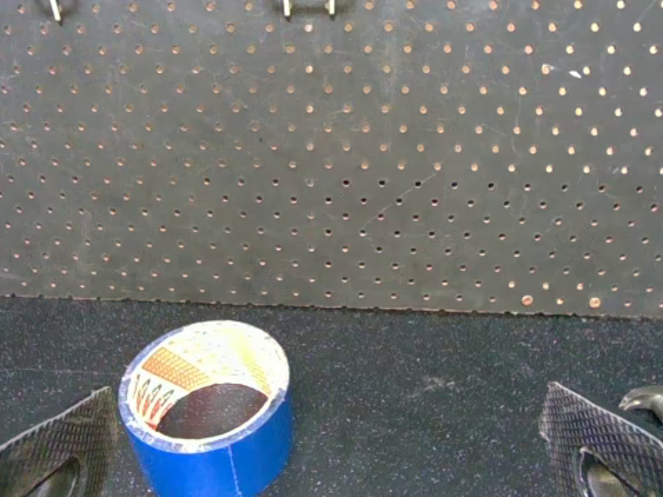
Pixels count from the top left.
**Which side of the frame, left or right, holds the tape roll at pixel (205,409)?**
left

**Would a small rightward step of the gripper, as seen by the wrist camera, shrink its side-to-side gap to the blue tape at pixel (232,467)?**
no

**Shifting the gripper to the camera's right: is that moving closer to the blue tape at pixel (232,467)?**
no

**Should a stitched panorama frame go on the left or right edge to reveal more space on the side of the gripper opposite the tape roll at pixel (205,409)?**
right

